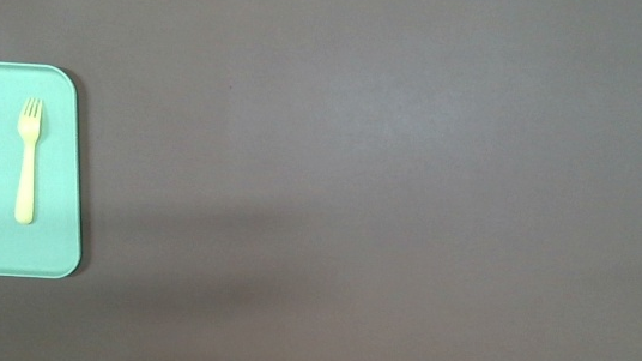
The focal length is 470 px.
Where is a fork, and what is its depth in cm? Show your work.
Position in the image: (30, 116)
Edges: (20, 223), (31, 98)
Size in pixels = sqrt((31 - 20)^2 + (223 - 98)^2) = 125 px
Physical size: about 15.7 cm
Distance from the camera = focal length * physical size / size in pixels = 470 * 15.7 / 125 = 59.0 cm
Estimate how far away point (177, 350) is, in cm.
62.5
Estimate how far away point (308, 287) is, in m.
0.610
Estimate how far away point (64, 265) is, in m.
0.600
